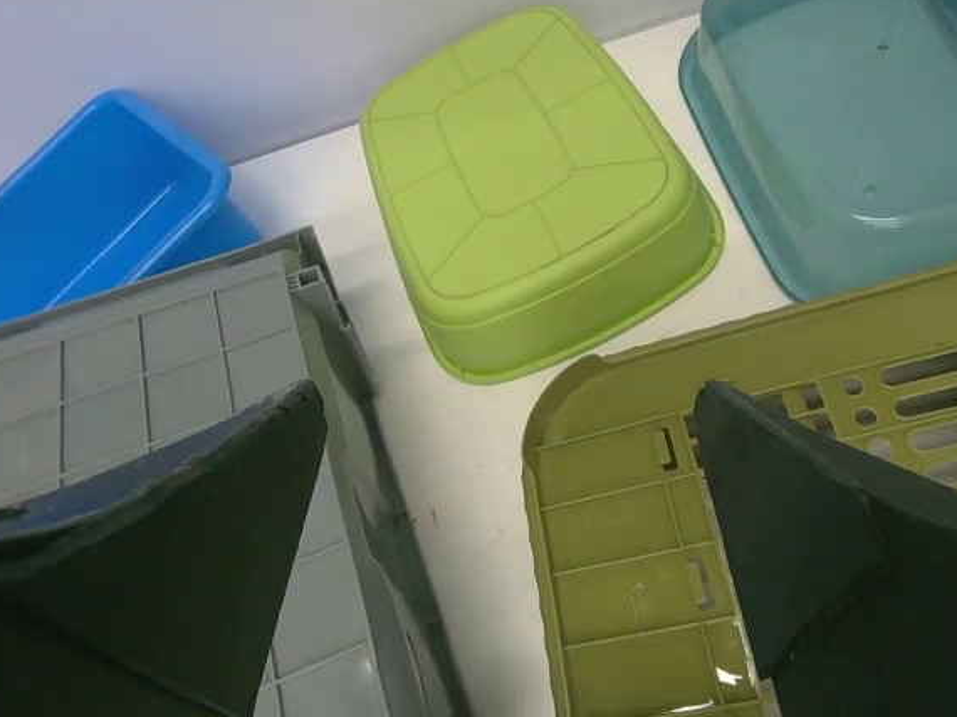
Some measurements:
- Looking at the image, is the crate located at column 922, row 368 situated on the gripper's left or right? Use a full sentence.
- Aligning the TCP with the crate located at column 922, row 368 requires a shift to the right.
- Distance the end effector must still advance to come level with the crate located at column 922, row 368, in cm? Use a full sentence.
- Projected onto the approach axis, the distance from the fingertips to the crate located at column 922, row 368 comes to 9.2 cm.
